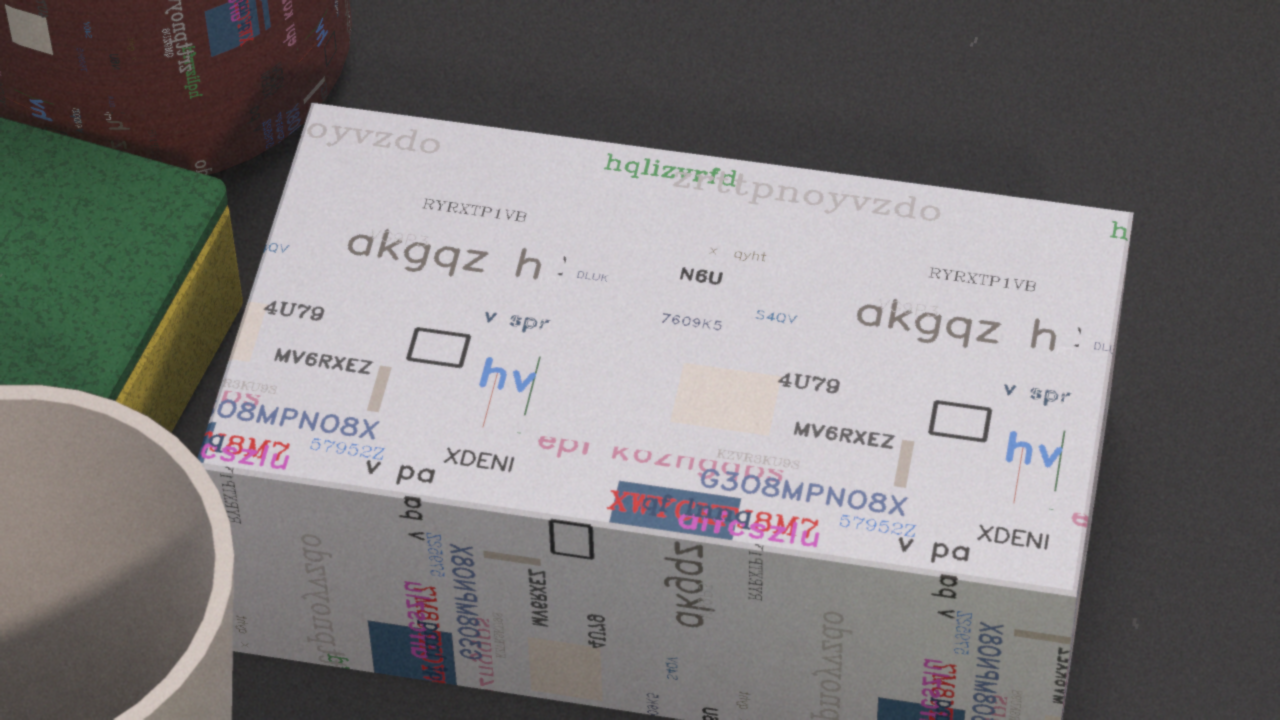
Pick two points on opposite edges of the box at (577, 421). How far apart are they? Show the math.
Actual span ~ 16.3 cm
Edge pixels: (224, 374), (1095, 491)
Span in the image = sqrt((1095 - 224)**2 + (491 - 374)**2) = 879 px
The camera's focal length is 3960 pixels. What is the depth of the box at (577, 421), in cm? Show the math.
Depth = focal length * actual span / span in the image = 3960 * 16.3 / 879 = 73.4 cm
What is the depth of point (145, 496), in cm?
68.1
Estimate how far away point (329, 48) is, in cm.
85.0
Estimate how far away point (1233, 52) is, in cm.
86.9
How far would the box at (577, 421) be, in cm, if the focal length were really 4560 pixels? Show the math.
Depth = focal length * actual span / span in the image = 4560 * 16.3 / 879 = 84.6 cm
